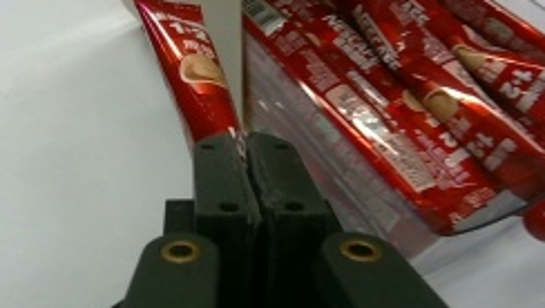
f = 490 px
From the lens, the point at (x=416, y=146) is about 8 inches away.
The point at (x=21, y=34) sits 13 inches from the camera.
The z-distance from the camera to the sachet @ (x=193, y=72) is 6 inches.
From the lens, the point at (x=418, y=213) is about 7 inches away.
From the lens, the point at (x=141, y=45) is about 13 inches away.
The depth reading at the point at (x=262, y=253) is 3 inches.
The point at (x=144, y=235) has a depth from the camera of 9 inches.
